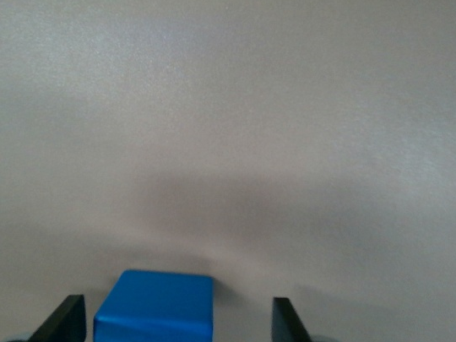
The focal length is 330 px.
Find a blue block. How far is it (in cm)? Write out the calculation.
Location: (154, 321)
Endpoints: (94, 329), (212, 329)
Apparent size = 212 - 94 = 118 px
True size ≈ 4.8 cm
Depth = focal length * true size / apparent size = 330 * 4.8 / 118 = 13.4 cm
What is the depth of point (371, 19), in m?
0.156
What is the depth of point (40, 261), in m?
0.178
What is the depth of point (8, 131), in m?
0.168
